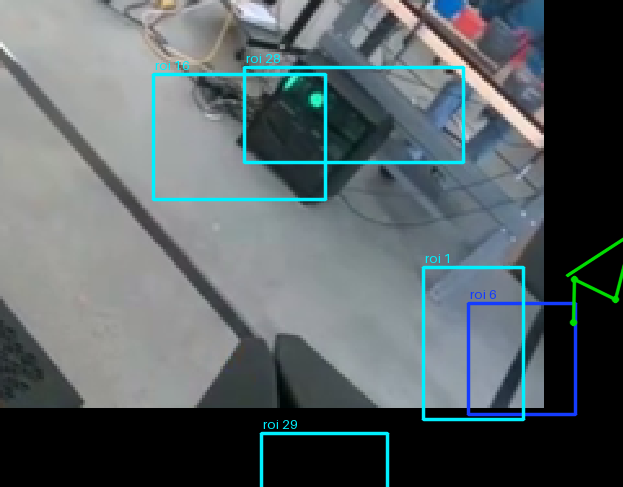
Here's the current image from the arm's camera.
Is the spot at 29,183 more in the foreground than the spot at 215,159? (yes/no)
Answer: yes
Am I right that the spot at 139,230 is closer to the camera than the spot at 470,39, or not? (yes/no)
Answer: yes
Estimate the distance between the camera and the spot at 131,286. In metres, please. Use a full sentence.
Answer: The range from the camera to the spot at 131,286 is 2.1 m.
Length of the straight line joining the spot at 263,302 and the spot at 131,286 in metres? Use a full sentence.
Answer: The estimated distance from the spot at 131,286 to the spot at 263,302 is 0.6 m.
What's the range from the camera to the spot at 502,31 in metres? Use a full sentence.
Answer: Judging by eye, the spot at 502,31 is 2.9 m from the camera.
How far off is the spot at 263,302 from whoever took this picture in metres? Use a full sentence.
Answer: Relative to the camera, the spot at 263,302 sits at a depth of 2.4 m.
